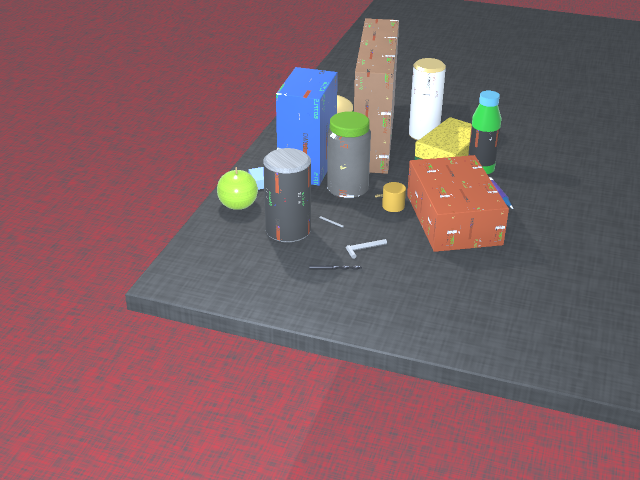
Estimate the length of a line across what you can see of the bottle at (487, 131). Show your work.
Actual size ≈ 4.5 cm
Edge pixels: (471, 130), (499, 133)
Apparent size = √((499 - 471)² + (133 - 130)²) = 28 px
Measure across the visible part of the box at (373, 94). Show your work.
Actual size ≈ 6.1 cm
Edge pixels: (354, 94), (394, 96)
Apparent size = √((394 - 354)² + (96 - 94)²) = 40 px
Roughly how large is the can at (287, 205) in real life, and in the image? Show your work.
Actual size ≈ 13.2 cm
Edge pixels: (287, 148), (287, 241)
Apparent size = 241 - 148 = 93 px
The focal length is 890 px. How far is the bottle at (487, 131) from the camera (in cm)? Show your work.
Depth = focal length · actual size / apparent size = 890 · 4.5 / 28 = 143.0 cm
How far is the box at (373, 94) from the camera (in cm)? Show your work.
Depth = focal length · actual size / apparent size = 890 · 6.1 / 40 = 135.7 cm
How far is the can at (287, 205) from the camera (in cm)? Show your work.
Depth = focal length · actual size / apparent size = 890 · 13.2 / 93 = 126.3 cm
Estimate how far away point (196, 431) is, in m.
1.90
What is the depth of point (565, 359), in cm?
108.4
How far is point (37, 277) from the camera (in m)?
2.34
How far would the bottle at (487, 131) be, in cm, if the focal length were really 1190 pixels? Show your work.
Depth = focal length · actual size / apparent size = 1190 · 4.5 / 28 = 191.2 cm
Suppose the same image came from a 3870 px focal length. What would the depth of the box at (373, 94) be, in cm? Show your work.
Depth = focal length · actual size / apparent size = 3870 · 6.1 / 40 = 590.2 cm
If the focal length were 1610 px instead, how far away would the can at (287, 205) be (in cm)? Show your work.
Depth = focal length · actual size / apparent size = 1610 · 13.2 / 93 = 228.5 cm
